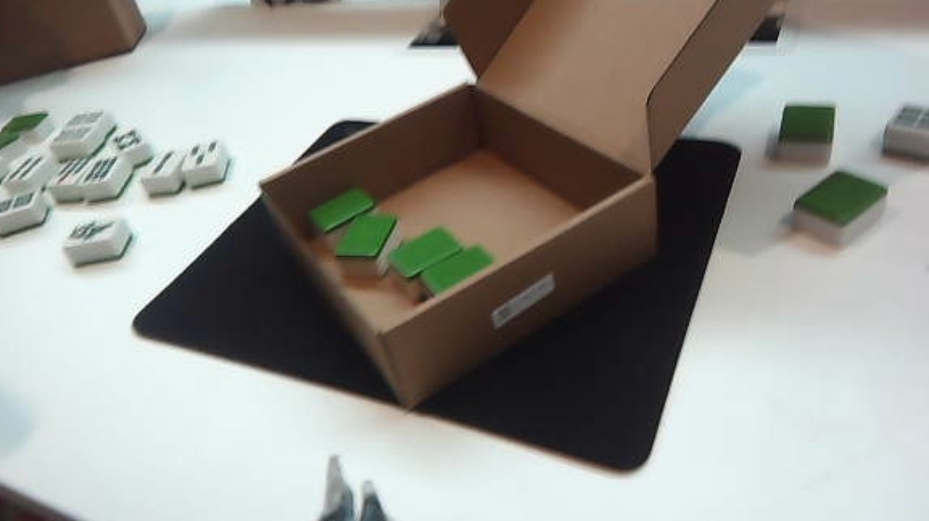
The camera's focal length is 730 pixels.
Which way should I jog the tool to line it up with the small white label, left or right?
right

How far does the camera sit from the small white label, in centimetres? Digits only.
41.1

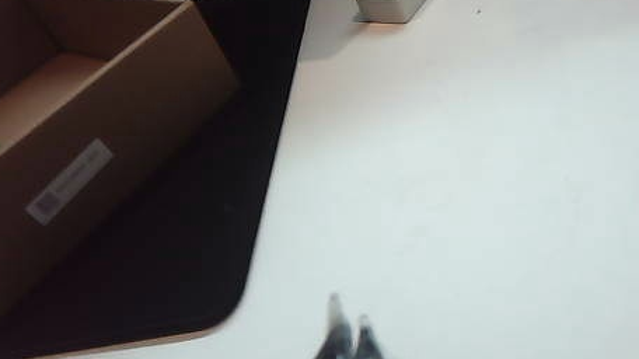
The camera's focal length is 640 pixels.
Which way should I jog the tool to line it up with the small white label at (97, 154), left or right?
left

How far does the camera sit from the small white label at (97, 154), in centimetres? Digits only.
29.7

